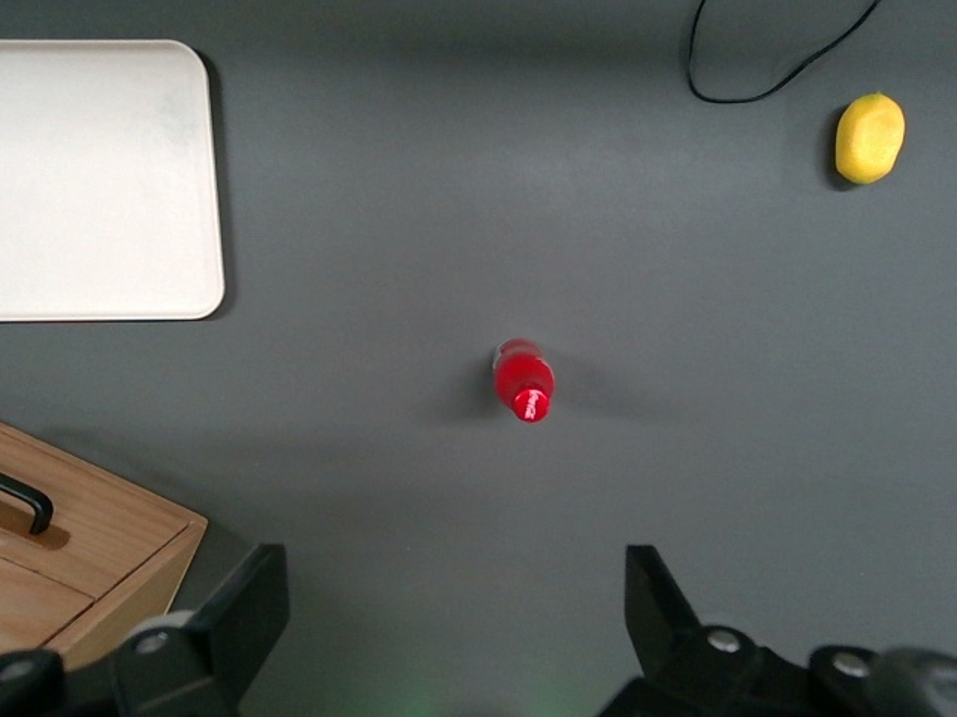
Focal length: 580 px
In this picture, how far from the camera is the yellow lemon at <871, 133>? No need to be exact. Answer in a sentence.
The camera depth at the yellow lemon at <871, 133> is 546 millimeters.
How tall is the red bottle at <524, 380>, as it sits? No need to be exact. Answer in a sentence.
In this pose, the height of the red bottle at <524, 380> is 171 millimeters.
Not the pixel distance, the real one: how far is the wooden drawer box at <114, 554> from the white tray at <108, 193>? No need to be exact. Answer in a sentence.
The distance of the wooden drawer box at <114, 554> from the white tray at <108, 193> is about 356 millimeters.
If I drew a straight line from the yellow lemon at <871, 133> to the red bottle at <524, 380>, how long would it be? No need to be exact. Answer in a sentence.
Taking depth into account, the yellow lemon at <871, 133> and the red bottle at <524, 380> are 415 millimeters apart.
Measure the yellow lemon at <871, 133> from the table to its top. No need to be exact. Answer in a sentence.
The yellow lemon at <871, 133> stands 43 millimeters high.
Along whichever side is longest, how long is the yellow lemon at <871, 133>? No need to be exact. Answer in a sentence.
End to end, the yellow lemon at <871, 133> spans about 83 millimeters.
